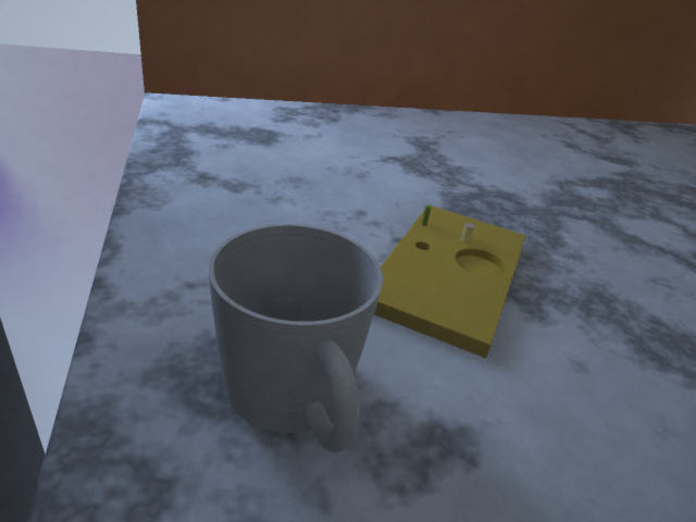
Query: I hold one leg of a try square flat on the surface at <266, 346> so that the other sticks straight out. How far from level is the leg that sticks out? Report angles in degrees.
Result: 4 deg
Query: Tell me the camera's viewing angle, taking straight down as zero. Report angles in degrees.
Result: 57 deg
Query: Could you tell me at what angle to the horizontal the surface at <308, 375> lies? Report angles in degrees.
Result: 85 deg
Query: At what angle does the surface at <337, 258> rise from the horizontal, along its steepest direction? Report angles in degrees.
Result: 86 deg
